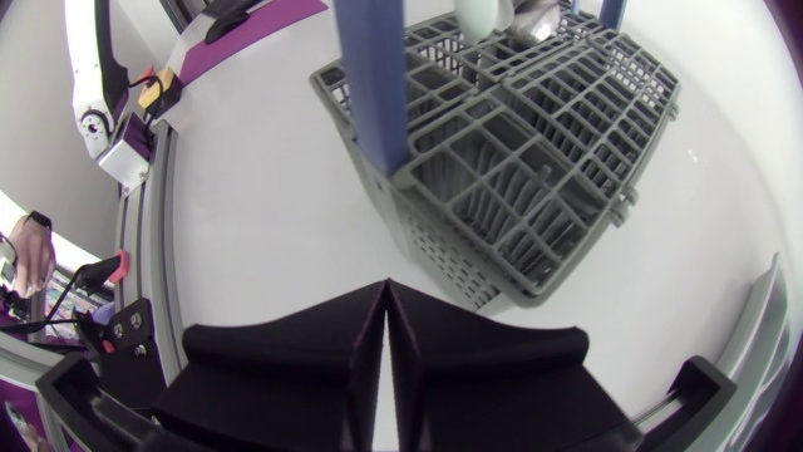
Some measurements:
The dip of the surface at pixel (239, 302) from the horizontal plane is 0 deg.
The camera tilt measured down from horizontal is 66 deg.
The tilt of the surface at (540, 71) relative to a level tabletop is 3 deg.
